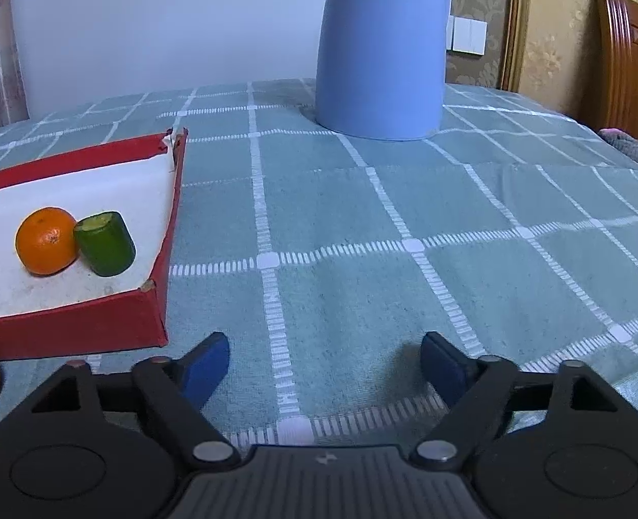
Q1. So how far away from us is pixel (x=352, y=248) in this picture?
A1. About 0.225 m

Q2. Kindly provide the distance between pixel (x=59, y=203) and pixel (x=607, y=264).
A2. About 0.423 m

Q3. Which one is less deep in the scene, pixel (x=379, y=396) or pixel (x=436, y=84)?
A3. Pixel (x=379, y=396)

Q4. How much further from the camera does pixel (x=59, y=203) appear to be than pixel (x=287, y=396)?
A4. About 0.112 m

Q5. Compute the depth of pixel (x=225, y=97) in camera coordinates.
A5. About 0.511 m

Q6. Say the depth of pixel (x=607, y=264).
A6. About 0.216 m

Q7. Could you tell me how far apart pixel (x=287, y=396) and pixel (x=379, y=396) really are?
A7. About 0.037 m

